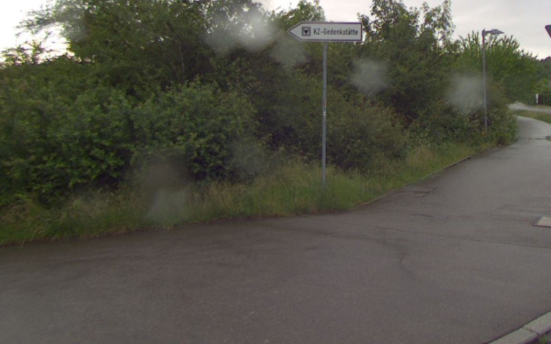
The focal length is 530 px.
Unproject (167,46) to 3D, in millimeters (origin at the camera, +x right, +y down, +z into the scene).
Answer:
(-2733, -3055, 13502)

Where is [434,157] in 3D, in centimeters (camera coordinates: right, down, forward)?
(477, -41, 1578)

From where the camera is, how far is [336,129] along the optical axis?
11.4 meters

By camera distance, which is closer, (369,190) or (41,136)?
(41,136)

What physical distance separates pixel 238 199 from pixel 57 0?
421 inches

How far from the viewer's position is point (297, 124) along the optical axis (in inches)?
519

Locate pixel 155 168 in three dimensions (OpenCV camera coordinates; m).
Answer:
(-2.14, -0.09, 9.78)

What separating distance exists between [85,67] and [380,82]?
357 inches

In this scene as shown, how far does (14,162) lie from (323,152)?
6326 millimetres

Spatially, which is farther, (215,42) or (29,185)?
(215,42)

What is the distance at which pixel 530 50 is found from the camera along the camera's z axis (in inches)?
1617

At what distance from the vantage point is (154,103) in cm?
1058

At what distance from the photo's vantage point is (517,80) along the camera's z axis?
39206mm

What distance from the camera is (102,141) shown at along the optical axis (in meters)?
9.82

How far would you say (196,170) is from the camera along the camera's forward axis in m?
9.82

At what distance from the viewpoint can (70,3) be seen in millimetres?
16147

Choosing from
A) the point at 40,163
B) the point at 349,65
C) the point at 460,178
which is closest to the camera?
the point at 40,163

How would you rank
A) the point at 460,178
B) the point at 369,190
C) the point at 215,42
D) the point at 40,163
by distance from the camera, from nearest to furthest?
1. the point at 40,163
2. the point at 369,190
3. the point at 460,178
4. the point at 215,42

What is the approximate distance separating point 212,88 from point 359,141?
3.55 m

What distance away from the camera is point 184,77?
41.4ft

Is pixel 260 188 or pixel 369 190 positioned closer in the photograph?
pixel 260 188

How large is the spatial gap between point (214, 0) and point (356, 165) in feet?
18.5

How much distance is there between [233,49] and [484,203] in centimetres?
687
